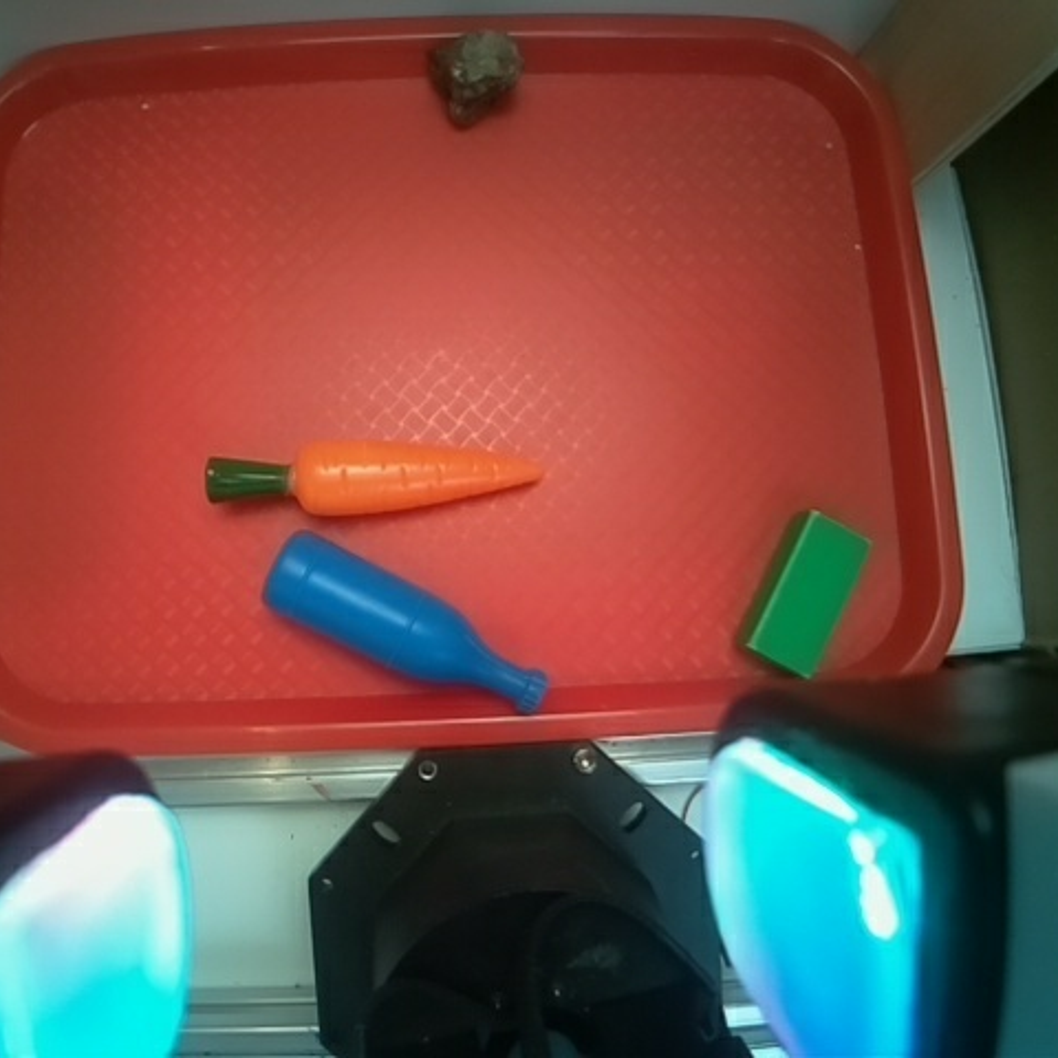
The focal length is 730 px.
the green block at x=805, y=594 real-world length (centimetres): 6.4
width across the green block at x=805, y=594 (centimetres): 3.4
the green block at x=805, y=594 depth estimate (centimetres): 28.8
